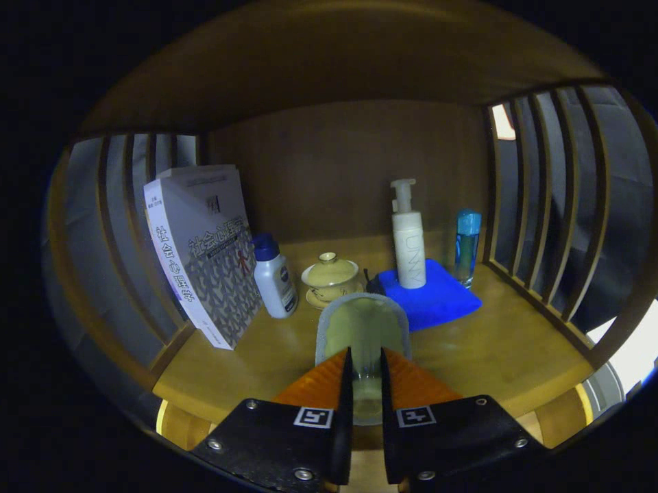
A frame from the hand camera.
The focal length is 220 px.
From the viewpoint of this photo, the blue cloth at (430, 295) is 274 millimetres away.
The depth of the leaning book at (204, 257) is 233 millimetres.
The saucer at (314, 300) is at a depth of 314 millimetres.
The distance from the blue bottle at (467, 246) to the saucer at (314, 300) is 237 millimetres.
